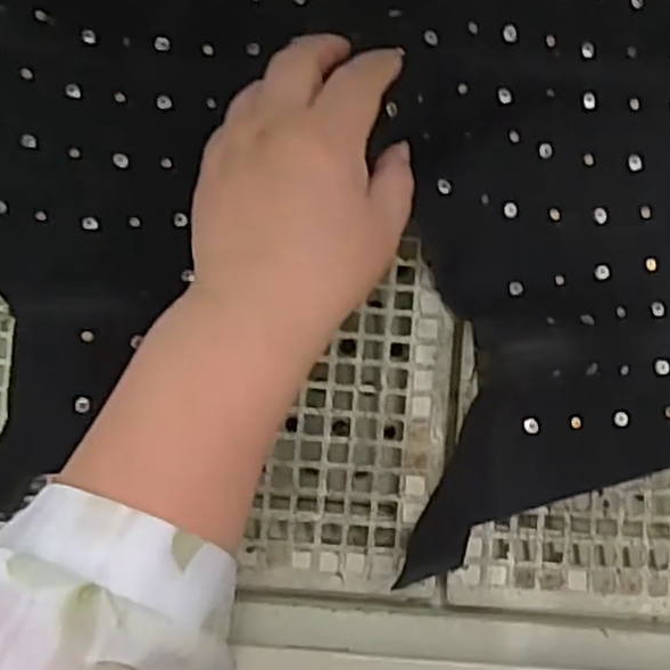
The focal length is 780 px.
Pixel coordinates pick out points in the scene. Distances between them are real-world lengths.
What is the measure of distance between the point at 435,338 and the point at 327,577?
5.16 inches

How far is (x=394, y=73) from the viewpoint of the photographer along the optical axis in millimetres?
333

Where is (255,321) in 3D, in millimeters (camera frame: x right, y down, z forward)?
(-28, -4, 288)

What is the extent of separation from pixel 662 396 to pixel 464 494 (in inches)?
4.37

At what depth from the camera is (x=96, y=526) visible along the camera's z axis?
0.892ft

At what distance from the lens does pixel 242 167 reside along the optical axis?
0.308 m

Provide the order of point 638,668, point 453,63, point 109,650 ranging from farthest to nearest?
1. point 453,63
2. point 638,668
3. point 109,650

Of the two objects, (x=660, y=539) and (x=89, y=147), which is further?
(x=89, y=147)

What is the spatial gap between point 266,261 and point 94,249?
15.6 cm

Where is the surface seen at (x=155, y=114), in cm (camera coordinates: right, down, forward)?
(-8.9, -11.1, 42.0)

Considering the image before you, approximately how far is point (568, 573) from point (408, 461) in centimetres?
9.8

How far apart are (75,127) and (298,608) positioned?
10.49 inches

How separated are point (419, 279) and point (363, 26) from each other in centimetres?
12.5

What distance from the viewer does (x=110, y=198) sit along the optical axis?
41.8 centimetres

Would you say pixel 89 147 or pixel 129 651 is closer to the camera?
pixel 129 651

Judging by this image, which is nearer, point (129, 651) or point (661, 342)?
point (129, 651)

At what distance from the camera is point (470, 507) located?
0.378 m

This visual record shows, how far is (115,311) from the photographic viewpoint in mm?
363

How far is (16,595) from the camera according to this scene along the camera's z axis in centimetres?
26.7

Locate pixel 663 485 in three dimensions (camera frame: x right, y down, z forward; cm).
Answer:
(16.6, 7.6, 37.2)

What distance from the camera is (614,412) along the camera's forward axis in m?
0.376

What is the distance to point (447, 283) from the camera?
0.393 metres

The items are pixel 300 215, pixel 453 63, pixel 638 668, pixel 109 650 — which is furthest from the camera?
pixel 453 63
